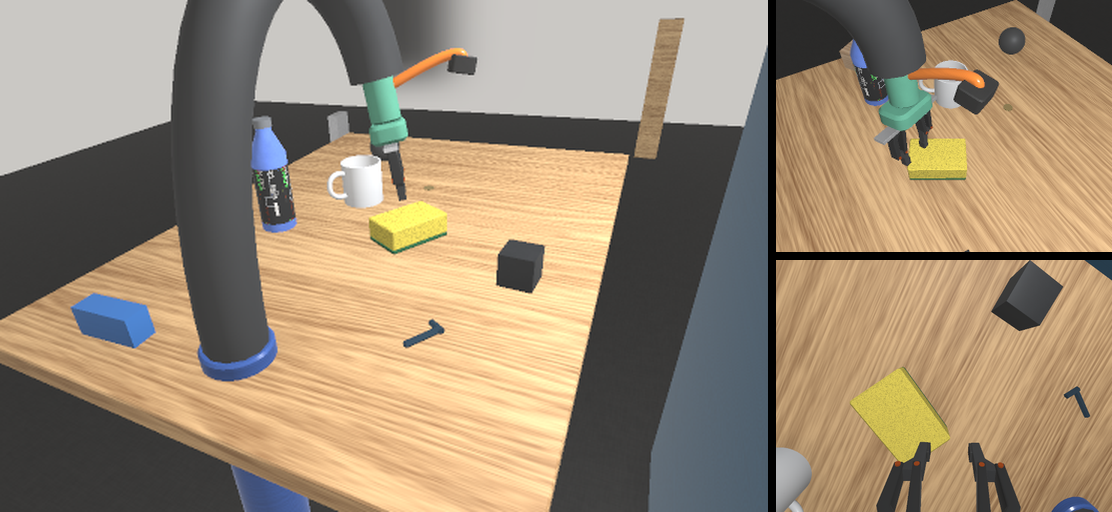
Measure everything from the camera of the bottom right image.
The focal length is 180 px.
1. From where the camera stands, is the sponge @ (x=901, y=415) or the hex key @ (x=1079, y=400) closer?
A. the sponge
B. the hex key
A
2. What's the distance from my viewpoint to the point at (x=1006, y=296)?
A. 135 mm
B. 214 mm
B
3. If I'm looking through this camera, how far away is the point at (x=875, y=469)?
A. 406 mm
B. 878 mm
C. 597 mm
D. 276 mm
D
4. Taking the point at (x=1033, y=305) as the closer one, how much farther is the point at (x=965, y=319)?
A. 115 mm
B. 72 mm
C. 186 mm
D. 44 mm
D
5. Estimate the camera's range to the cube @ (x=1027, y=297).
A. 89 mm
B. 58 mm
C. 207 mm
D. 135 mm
C
